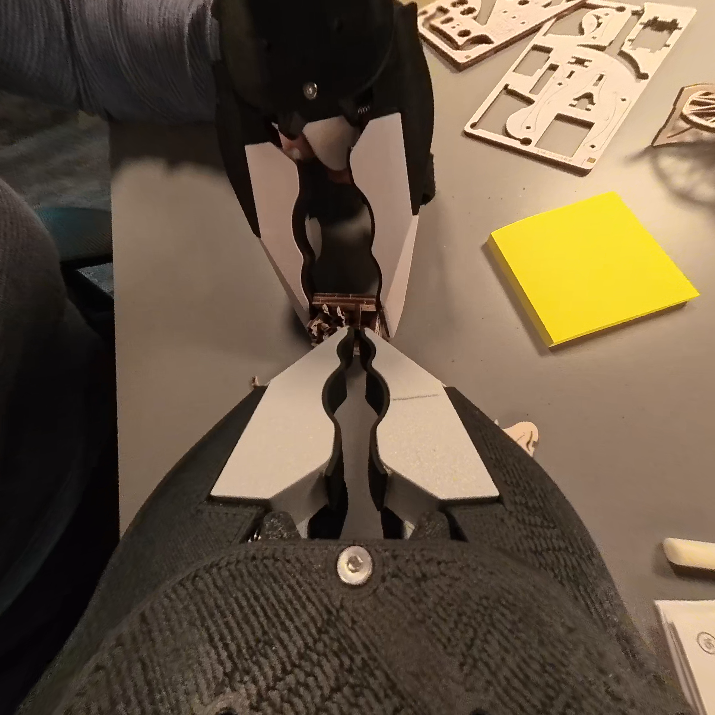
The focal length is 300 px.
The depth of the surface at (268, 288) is 20.4 centimeters.
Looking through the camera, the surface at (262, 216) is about 15.1 centimeters away.
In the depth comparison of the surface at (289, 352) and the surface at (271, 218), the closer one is the surface at (271, 218).
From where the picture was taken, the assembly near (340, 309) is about 15.8 centimeters away.
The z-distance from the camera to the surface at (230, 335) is 19.7 centimeters.
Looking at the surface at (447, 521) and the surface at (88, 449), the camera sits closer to the surface at (447, 521).
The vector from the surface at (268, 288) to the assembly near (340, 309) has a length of 7.3 centimeters.
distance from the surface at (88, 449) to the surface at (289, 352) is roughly 20.6 centimeters
